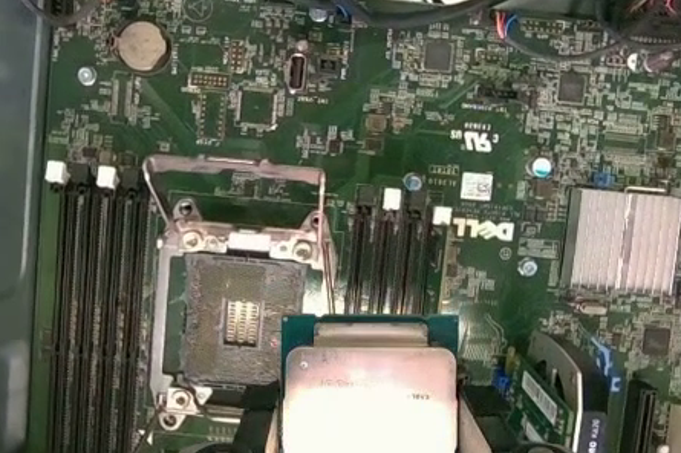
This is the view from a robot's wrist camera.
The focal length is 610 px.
Left/right direction to push the silver heatsink to the open black socket: left.
Distance to the camera of the open black socket, compared with the cpu: farther.
Looking at the image, the green motherboard seen at column 461, row 138 is positioned relative to the cpu in this vertical direction: up.
The silver heatsink seen at column 625, row 242 reaches the cpu seen at column 364, row 429 after moving, by the camera's directions, 11.4 cm to the left, 3.2 cm down and 10.9 cm back.
To place the green motherboard seen at column 461, row 138 at the open black socket, the robot would have to move it horizontally to the left in the image.
Vertical direction in the photo, the silver heatsink to the open black socket: down.
